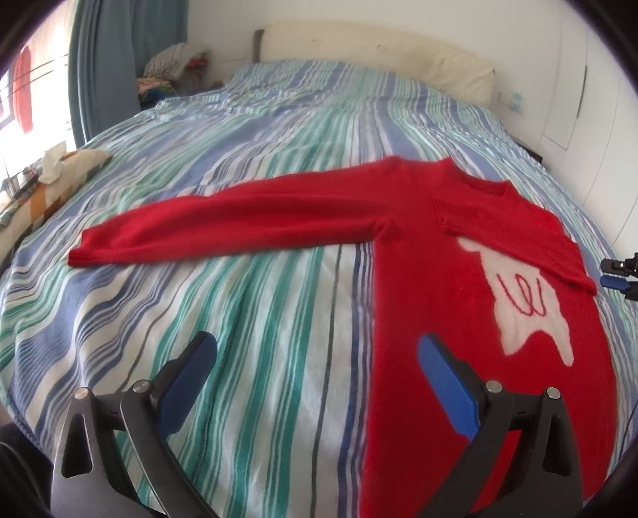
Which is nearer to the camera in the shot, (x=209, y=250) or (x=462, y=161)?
(x=209, y=250)

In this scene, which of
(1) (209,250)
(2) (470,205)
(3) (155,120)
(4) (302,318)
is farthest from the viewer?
(3) (155,120)

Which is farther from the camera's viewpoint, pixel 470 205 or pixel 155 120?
pixel 155 120

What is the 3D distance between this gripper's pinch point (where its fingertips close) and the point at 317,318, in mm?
27

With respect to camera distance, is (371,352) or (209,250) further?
(209,250)

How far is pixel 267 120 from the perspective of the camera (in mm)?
502

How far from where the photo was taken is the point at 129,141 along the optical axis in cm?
45.4

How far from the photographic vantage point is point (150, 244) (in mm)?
192

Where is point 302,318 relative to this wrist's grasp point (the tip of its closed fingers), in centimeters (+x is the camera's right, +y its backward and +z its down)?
(-0.9, -2.6, 0.0)

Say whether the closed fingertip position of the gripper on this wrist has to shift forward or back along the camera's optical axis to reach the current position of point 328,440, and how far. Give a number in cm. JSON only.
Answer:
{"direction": "back", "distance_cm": 2.7}

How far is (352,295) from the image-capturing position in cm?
17.3

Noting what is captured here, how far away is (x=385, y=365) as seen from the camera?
13.4cm

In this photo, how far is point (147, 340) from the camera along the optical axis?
13.0 cm

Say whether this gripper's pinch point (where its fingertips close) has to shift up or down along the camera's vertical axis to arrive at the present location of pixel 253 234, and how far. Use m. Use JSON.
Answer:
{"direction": "up", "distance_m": 0.060}

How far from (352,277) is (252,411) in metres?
0.118

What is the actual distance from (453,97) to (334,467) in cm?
179.2

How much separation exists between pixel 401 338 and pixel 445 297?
56 millimetres

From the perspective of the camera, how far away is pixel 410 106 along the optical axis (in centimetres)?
94.0

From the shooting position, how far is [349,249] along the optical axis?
0.207 meters

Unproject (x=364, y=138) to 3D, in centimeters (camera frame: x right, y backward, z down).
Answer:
(9.5, -43.4, -24.8)

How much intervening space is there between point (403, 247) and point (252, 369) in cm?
15.0

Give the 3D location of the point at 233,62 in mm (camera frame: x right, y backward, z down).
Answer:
(-673, -1398, -1631)

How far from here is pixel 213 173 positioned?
0.294 metres

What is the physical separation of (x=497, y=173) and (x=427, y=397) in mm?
512

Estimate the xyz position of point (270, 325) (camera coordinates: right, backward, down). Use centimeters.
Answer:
(-2.9, -15.1, 3.9)

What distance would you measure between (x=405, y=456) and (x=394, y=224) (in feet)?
0.620

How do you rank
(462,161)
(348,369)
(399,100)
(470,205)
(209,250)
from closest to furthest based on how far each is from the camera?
(348,369) < (209,250) < (470,205) < (462,161) < (399,100)
